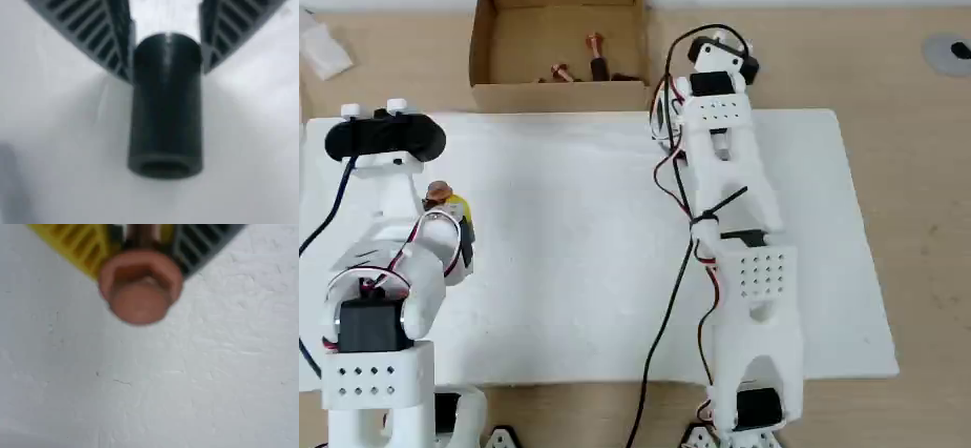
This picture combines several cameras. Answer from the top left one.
The spot at pixel (126, 65) appears at a camera distance of 0.107 m.
The vector from the spot at pixel (221, 50) to the spot at pixel (126, 65) has a length of 0.045 m.
The distance separating the spot at pixel (92, 50) and the spot at pixel (115, 53) is roughly 0.013 m.
Looking through the camera, the spot at pixel (92, 50) is about 0.090 m away.
The depth of the spot at pixel (221, 50) is 0.094 m.
The camera sees the spot at pixel (115, 53) at a depth of 0.101 m.
